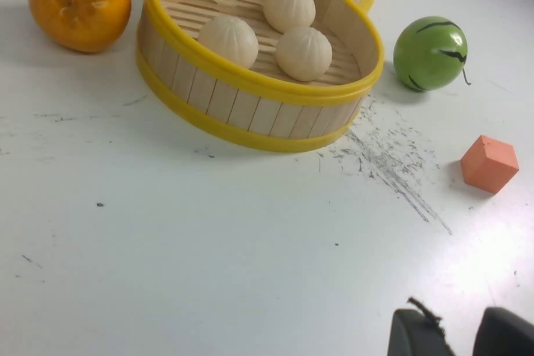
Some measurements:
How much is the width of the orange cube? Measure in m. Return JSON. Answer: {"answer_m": 0.05}
